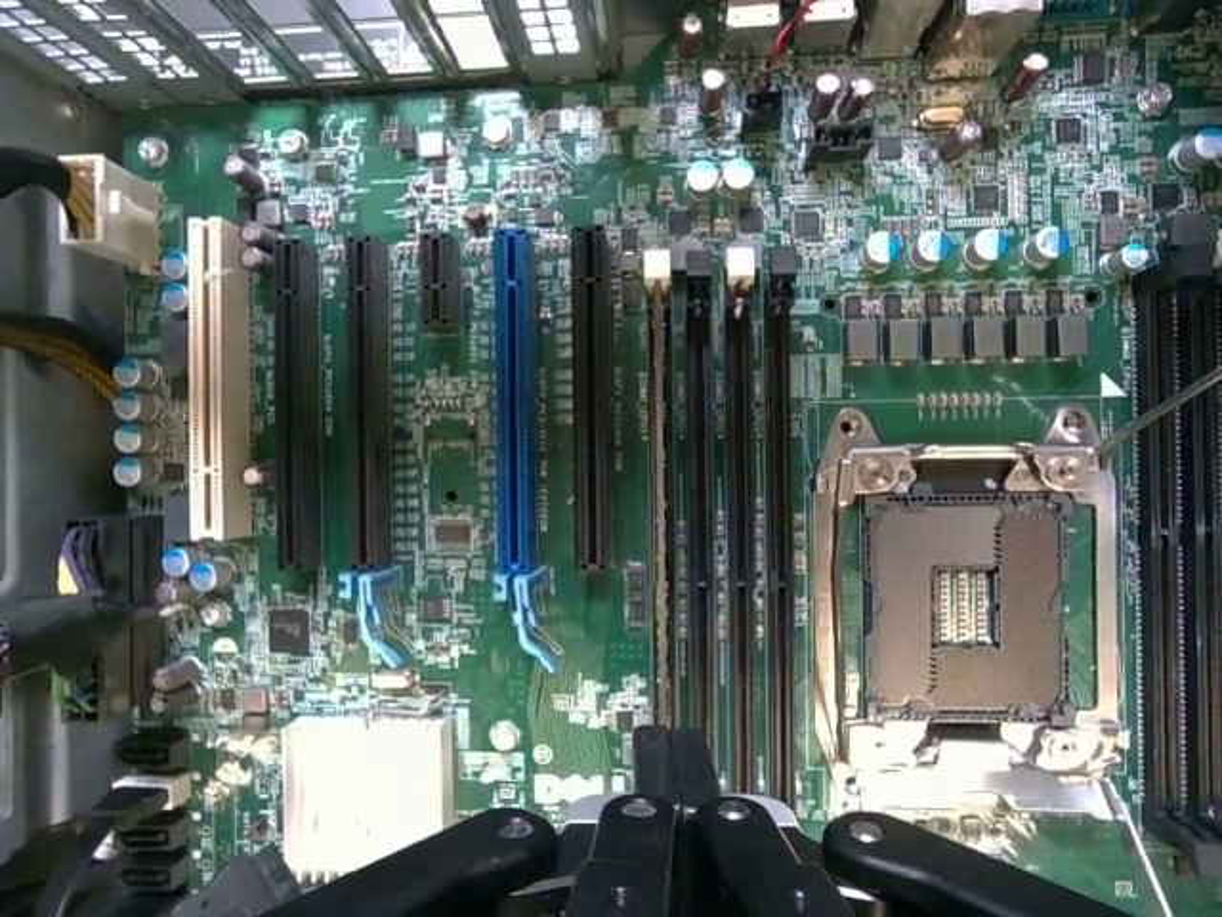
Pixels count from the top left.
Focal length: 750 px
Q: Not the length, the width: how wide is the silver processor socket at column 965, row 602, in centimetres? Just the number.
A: 7.8
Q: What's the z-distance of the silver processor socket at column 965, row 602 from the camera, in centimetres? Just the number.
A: 19.5
